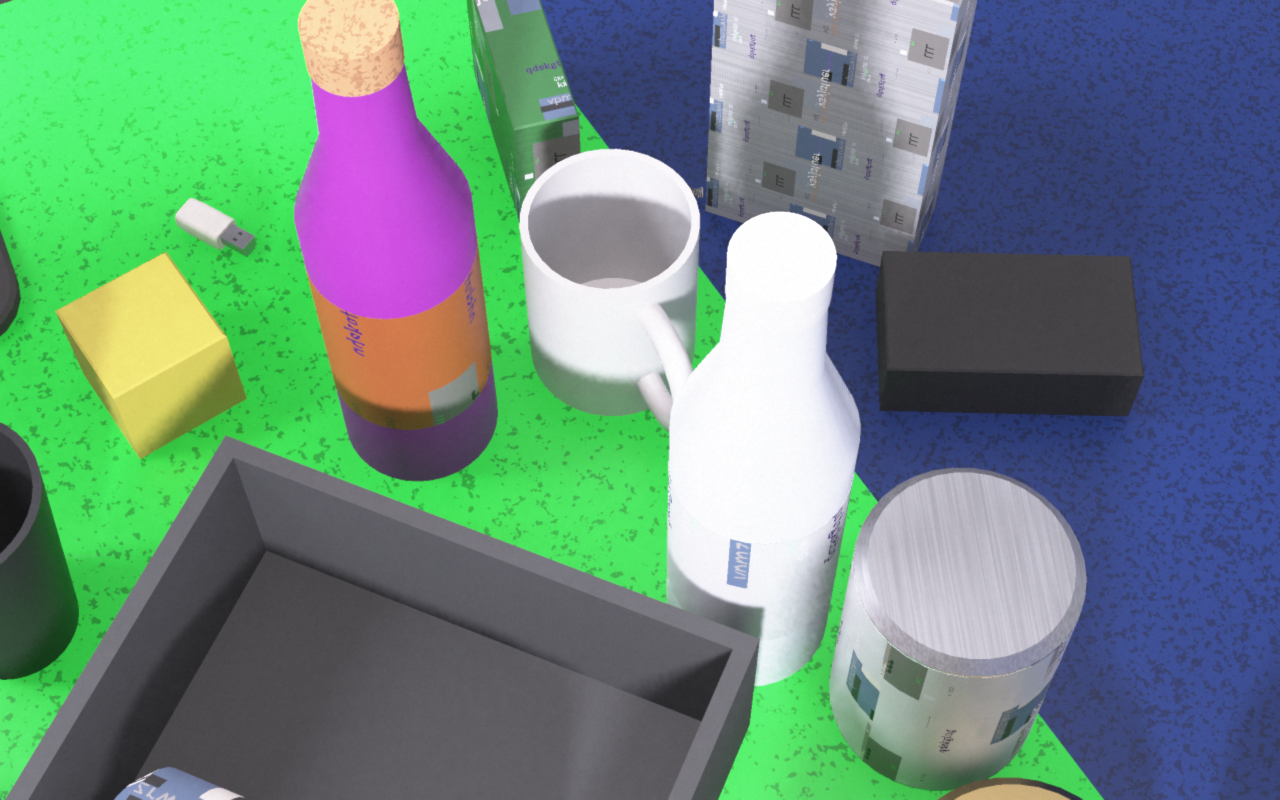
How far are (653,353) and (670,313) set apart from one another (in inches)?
0.87

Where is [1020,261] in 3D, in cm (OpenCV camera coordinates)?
(15.0, -5.4, 80.4)

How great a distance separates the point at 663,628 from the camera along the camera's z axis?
681mm

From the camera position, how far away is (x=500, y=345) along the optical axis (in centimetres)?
82.2

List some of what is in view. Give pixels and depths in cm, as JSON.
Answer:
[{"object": "box", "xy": [522, 90], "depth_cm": 79.9}, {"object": "bottle", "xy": [391, 254], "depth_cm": 66.6}]

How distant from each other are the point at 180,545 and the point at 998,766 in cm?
29.3

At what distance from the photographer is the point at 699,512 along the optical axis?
647mm

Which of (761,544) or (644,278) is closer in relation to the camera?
(761,544)

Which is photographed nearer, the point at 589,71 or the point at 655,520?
the point at 655,520

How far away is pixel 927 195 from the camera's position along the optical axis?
80.9 centimetres

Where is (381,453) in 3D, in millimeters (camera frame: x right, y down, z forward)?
(-98, 20, 776)

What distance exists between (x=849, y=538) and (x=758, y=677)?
71mm

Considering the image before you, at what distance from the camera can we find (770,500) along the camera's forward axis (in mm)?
625

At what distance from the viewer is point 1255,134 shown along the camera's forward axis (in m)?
0.876

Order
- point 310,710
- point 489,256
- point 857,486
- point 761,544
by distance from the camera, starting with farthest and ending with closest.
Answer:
point 489,256
point 857,486
point 310,710
point 761,544

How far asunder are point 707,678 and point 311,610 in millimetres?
157

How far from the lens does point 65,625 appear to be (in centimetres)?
74.3

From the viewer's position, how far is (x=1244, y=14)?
2.989ft
